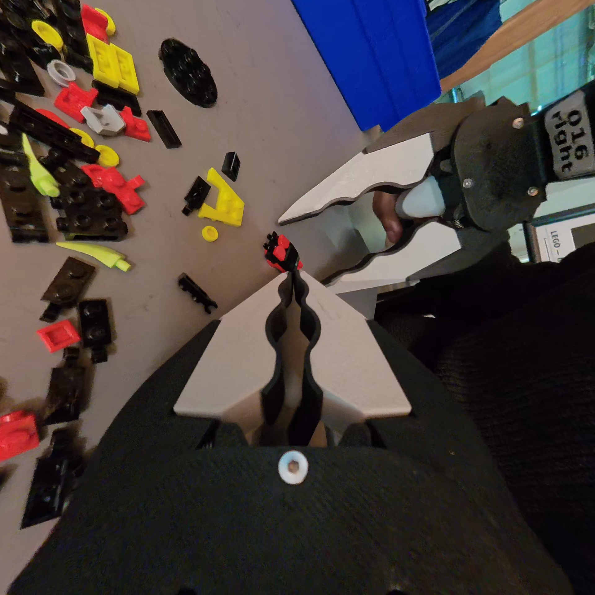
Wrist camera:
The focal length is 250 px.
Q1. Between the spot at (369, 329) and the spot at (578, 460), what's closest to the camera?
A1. The spot at (369, 329).

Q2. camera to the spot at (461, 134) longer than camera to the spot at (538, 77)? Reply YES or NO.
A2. NO.

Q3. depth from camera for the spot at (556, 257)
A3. About 65.4 centimetres.

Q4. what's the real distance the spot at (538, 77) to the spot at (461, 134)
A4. About 655.7 centimetres.

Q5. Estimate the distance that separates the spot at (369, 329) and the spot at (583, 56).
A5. About 690.7 centimetres.

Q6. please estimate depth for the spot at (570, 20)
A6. About 379.9 centimetres.

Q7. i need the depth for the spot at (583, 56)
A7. About 386.9 centimetres.

